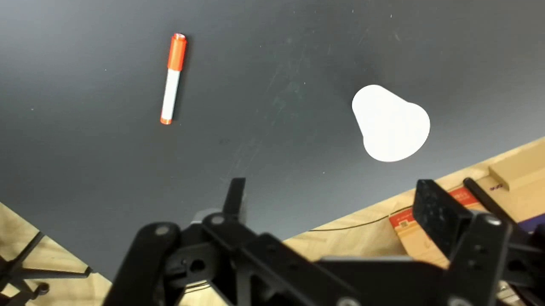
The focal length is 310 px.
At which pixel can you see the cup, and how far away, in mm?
(391, 125), 406 mm

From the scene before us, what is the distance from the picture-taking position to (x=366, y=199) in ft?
2.063

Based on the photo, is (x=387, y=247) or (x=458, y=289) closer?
(x=458, y=289)

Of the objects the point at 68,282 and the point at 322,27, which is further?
the point at 68,282

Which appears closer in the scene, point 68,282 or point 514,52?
point 514,52

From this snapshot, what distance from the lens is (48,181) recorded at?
55.9 centimetres

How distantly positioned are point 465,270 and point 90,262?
776 millimetres

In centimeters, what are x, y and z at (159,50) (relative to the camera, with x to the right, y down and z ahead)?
(-16.5, -15.0, 44.9)

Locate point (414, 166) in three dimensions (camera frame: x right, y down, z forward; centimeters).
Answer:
(26.5, 2.2, 59.1)

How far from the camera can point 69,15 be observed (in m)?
0.416

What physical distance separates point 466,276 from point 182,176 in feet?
1.764

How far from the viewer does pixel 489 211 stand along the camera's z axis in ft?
4.621

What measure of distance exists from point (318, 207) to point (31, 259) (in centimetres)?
187.7

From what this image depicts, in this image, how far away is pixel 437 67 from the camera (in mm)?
489

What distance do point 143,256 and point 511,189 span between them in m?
1.764

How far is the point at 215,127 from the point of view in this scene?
521mm

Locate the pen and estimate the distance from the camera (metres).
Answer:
(173, 80), 0.459 metres

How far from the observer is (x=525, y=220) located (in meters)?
1.313

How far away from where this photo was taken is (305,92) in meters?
0.497
